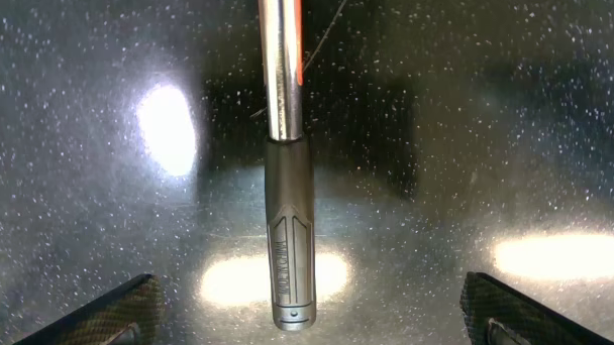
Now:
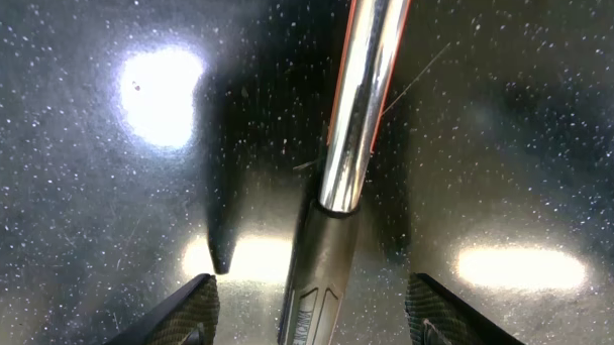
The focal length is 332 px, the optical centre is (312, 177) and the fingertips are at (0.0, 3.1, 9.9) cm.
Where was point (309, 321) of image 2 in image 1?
[286, 252]
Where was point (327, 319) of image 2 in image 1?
[302, 250]
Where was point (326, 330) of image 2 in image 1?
[305, 259]
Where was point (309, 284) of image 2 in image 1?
[277, 215]
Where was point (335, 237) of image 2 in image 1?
[288, 161]
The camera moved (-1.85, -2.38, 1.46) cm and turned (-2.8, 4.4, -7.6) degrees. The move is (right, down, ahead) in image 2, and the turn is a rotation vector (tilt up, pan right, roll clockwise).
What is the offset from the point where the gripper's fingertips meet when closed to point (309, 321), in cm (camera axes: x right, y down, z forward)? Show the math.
Match in image 1: (286, 252)
Lens distortion: small
With the camera's turn undone = (286, 252) rotated by (2.8, -4.4, 7.6) degrees = (252, 230)
Disparity in y = 230 − 321 = -91 px
Pixels from centre = 230 − 177 = 53 px
Depth = (focal length × move down − pixels from centre × move ahead) ÷ disparity = (332 × (-2.38) − 53 × 1.46) ÷ (-91) = (-790.16 − 77.38) ÷ (-91) = -867.54 ÷ (-91) = 9.5 cm
Right of the camera = (x − centre x) × depth ÷ focal length = (309 − 312) × 9.5 ÷ 332 = -0.1 cm
Down from the camera = (y − centre y) × depth ÷ focal length = (321 − 177) × 9.5 ÷ 332 = 4.1 cm
From the fingertips = (right, down, depth) − fingertips = (-0.1, 4.1, 9.5) − (0.0, 3.1, 9.9) = (-0.1, 1.0, -0.4) cm
Between the fingers? yes
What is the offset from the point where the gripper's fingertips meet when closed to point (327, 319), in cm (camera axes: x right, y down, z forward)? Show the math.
Match in image 1: (302, 250)
Lens distortion: small
With the camera's turn undone = (302, 250) rotated by (2.8, -4.4, 7.6) degrees = (268, 230)
Disparity in y = 230 − 319 = -89 px
Pixels from centre = 230 − 177 = 53 px
Depth = (focal length × move down − pixels from centre × move ahead) ÷ disparity = (332 × (-2.38) − 53 × 1.46) ÷ (-89) = (-790.16 − 77.38) ÷ (-89) = -867.54 ÷ (-89) = 9.7 cm
Right of the camera = (x − centre x) × depth ÷ focal length = (327 − 312) × 9.7 ÷ 332 = 0.4 cm
Down from the camera = (y − centre y) × depth ÷ focal length = (319 − 177) × 9.7 ÷ 332 = 4.1 cm
From the fingertips = (right, down, depth) − fingertips = (0.4, 4.1, 9.7) − (0.0, 3.1, 9.9) = (0.4, 1.0, -0.2) cm
Between the fingers? yes
